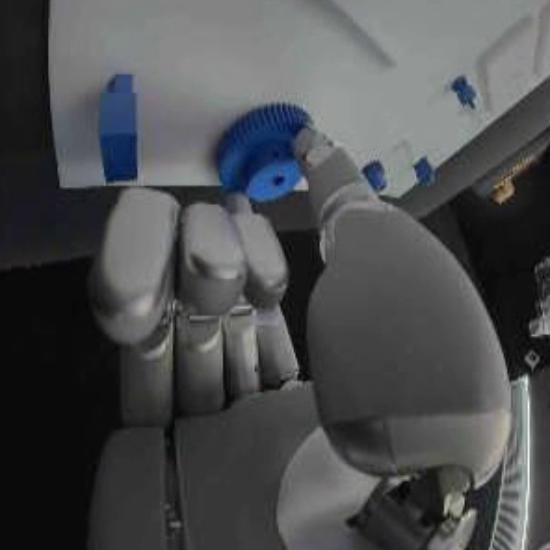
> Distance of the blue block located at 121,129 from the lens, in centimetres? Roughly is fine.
7
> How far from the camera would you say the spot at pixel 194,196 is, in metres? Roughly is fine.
0.16
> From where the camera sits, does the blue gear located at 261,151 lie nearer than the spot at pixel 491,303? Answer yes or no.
Yes
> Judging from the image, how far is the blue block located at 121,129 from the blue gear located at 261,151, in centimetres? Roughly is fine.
7
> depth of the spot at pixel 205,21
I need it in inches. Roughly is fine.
3
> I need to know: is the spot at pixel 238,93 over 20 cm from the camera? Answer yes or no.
No
